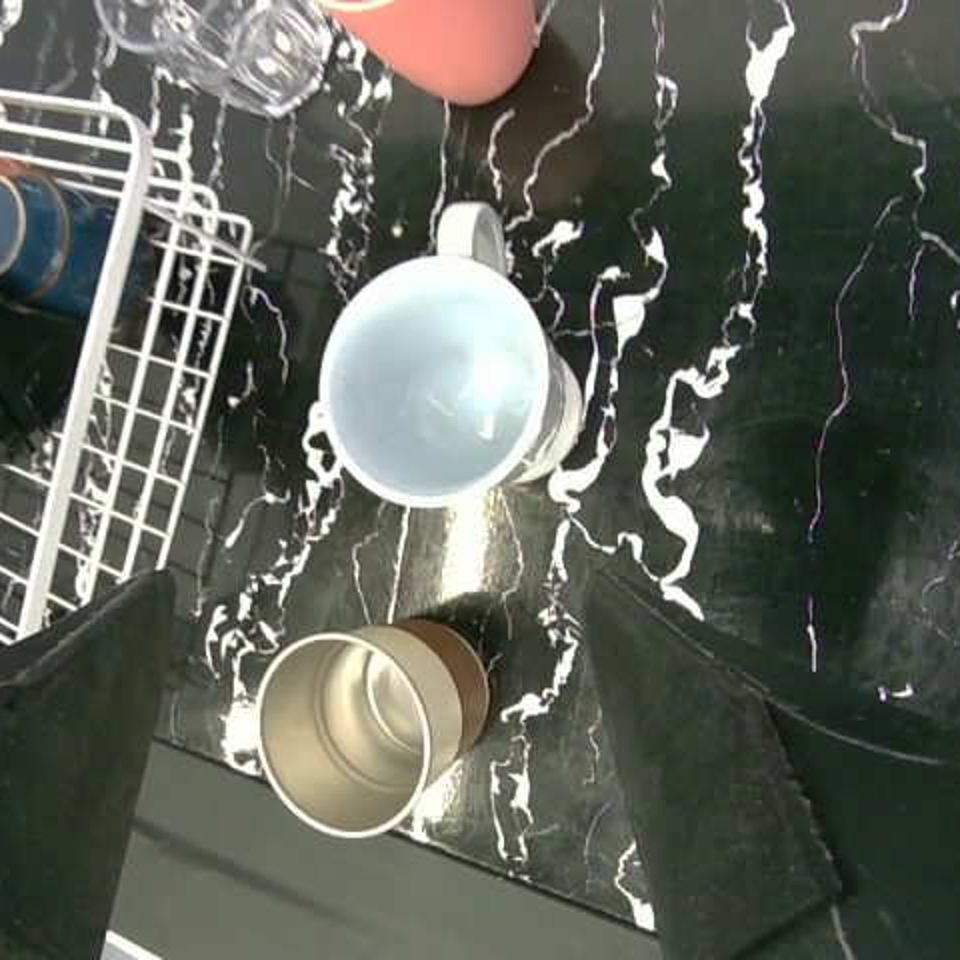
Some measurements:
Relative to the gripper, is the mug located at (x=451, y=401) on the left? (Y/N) N
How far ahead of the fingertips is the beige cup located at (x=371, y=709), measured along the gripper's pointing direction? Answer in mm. I'd say 77 millimetres.
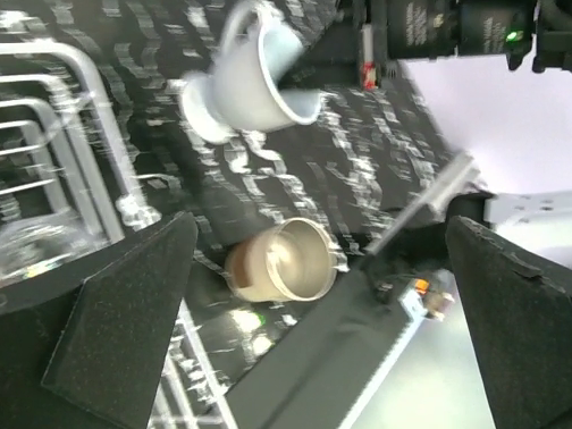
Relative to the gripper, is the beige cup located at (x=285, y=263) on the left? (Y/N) Y
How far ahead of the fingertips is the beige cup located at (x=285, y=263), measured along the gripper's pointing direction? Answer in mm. I'd say 141 millimetres.
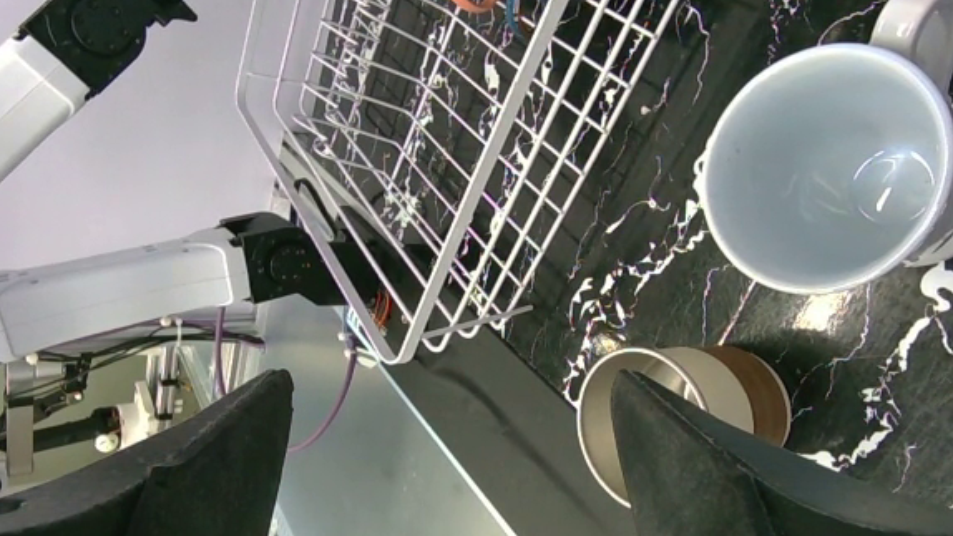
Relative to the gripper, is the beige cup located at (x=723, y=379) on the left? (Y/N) N
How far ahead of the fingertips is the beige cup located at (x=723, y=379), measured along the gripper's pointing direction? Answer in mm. I'd say 82 millimetres.
